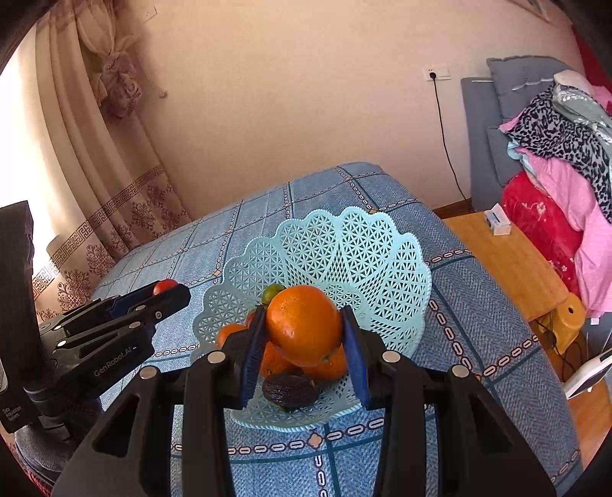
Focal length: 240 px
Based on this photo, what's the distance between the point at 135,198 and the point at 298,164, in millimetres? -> 792 mm.
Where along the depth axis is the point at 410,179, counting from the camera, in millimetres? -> 1212 mm.
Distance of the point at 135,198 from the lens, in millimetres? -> 771 mm.
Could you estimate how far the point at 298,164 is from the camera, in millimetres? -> 1138 mm.
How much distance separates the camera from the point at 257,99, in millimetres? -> 932 mm.
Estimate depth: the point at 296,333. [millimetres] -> 100 mm.
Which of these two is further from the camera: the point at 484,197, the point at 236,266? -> The point at 484,197.
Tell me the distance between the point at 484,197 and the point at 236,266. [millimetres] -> 1514 mm.
